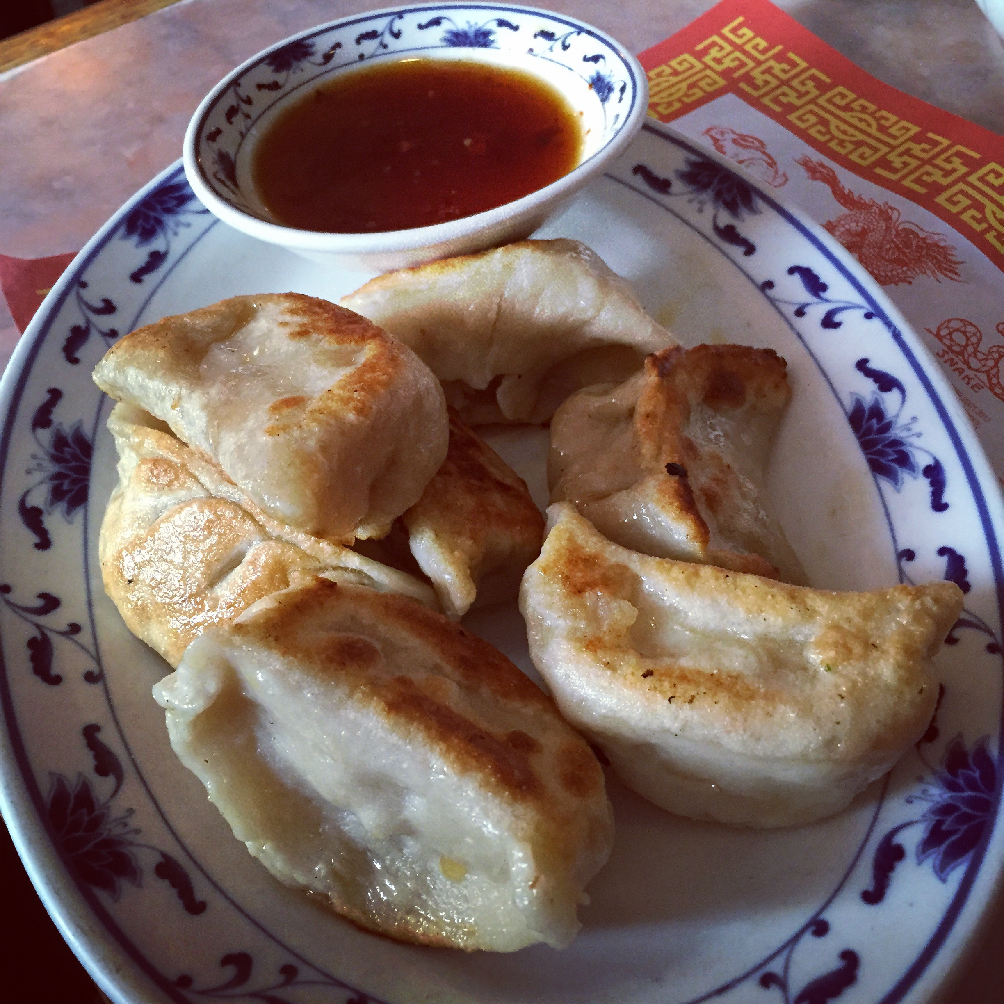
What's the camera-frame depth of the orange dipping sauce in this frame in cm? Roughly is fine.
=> The orange dipping sauce lies at roughly 30 cm from the camera.
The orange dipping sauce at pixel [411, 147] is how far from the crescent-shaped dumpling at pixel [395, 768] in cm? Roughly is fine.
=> As the crow flies, the crescent-shaped dumpling at pixel [395, 768] to the orange dipping sauce at pixel [411, 147] is 16 cm.
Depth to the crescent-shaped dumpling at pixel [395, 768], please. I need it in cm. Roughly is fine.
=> The distance from the camera to the crescent-shaped dumpling at pixel [395, 768] is 20 cm.
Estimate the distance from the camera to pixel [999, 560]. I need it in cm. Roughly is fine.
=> Along the camera's viewing axis, pixel [999, 560] is 23 cm out.
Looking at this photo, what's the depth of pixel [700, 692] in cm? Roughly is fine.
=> The z-distance from the camera to pixel [700, 692] is 21 cm.
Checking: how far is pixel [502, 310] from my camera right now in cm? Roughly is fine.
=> Looking through the camera, pixel [502, 310] is about 26 cm away.
